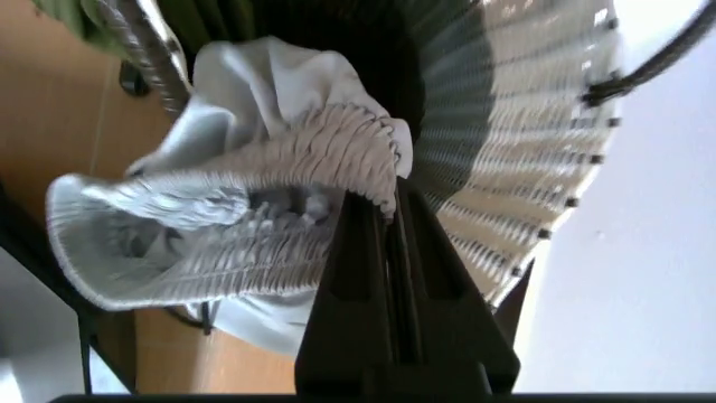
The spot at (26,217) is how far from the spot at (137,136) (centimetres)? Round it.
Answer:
I'd say 19 cm.
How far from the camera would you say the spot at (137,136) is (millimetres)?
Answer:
Looks like 556 mm.
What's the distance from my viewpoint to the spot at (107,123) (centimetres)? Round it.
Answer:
Around 54 cm.
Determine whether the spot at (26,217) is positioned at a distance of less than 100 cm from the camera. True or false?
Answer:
true
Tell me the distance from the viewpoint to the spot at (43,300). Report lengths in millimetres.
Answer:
About 487 mm.
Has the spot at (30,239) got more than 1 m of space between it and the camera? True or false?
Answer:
false
